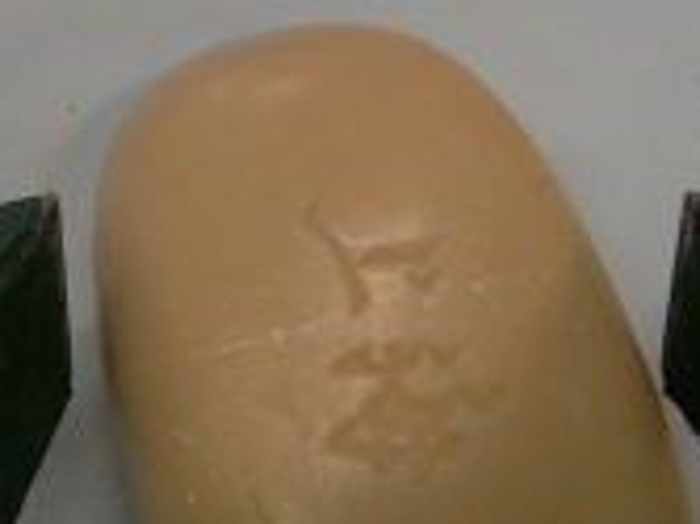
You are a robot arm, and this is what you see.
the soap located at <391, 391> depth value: 9.3 centimeters
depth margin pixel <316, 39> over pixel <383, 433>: 2.1 centimeters
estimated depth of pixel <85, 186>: 12.4 centimeters
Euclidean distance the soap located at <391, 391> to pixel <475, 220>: 2.2 centimeters
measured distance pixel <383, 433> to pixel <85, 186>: 5.9 centimeters
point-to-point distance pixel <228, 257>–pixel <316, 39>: 3.2 centimeters
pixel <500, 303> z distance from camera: 9.8 centimeters
